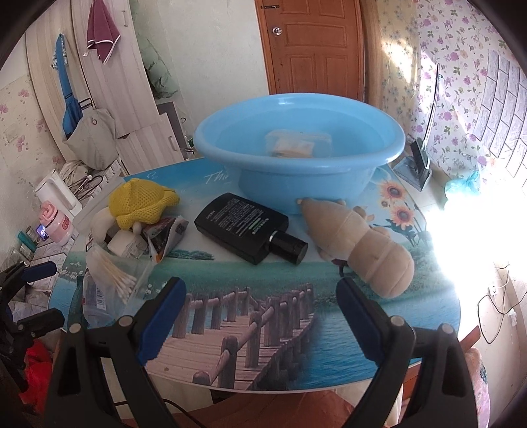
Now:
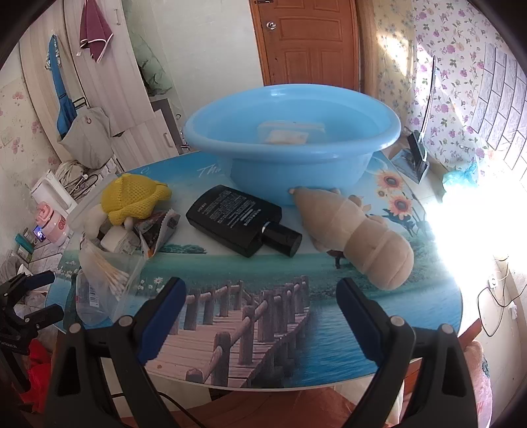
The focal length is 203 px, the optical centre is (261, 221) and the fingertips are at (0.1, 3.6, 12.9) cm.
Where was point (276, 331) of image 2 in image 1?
[281, 335]
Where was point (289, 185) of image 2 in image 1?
[297, 196]
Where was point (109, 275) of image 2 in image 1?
[117, 278]
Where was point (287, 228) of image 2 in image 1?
[294, 237]
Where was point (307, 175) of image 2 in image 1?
[314, 186]
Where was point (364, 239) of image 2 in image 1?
[367, 250]
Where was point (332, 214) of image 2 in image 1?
[337, 225]
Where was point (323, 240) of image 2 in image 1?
[328, 249]
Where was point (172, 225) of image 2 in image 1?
[180, 231]
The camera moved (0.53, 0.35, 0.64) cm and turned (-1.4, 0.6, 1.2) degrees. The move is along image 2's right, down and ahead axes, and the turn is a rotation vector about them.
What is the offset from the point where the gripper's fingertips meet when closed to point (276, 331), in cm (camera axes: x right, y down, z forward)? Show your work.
In image 1: (281, 335)
Lens distortion: too large to triangulate
Depth ≈ 14.0 cm
Right of the camera ≈ 1.2 cm
Down from the camera ≈ 8.4 cm
Offset = (right, down, depth) - fingertips = (1.2, 8.4, 14.0) - (0.1, 3.6, 12.9) = (1.1, 4.8, 1.1) cm
Between the fingers? no
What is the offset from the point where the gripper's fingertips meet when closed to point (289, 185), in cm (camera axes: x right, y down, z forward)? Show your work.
In image 1: (297, 196)
Lens distortion: small
With the camera's turn undone = (297, 196) rotated by (1.4, -0.6, -1.2) degrees = (294, 190)
Shift in x = 294 - 289 = 5 px, too small to triangulate
Depth ≈ 18.3 cm
Right of the camera = (x - centre x) * depth / focal length = (289 - 261) * 18.3 / 203 = 2.5 cm
Down from the camera = (y - centre y) * depth / focal length = (185 - 221) * 18.3 / 203 = -3.2 cm
Offset = (right, down, depth) - fingertips = (2.5, -3.2, 18.3) - (0.1, 3.6, 12.9) = (2.4, -6.8, 5.4) cm
Between the fingers? no
